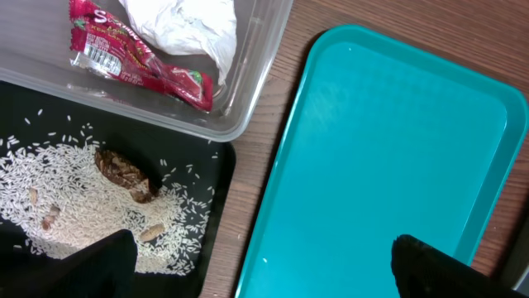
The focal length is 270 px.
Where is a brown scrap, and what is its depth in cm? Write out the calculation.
Pixel: (124, 173)
Endpoints: (96, 151), (153, 198)
Size in pixels = sqrt((153 - 96)**2 + (198 - 151)**2) = 74 px
Actual size ~ 7.2 cm
Distance = focal length * actual size / size in pixels = 270 * 7.2 / 74 = 26.3 cm
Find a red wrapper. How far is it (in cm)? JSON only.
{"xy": [141, 61], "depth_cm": 23.0}
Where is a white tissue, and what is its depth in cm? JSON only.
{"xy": [190, 24], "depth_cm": 24.1}
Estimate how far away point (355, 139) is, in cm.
31.8
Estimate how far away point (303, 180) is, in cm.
31.6
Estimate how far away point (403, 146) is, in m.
0.330
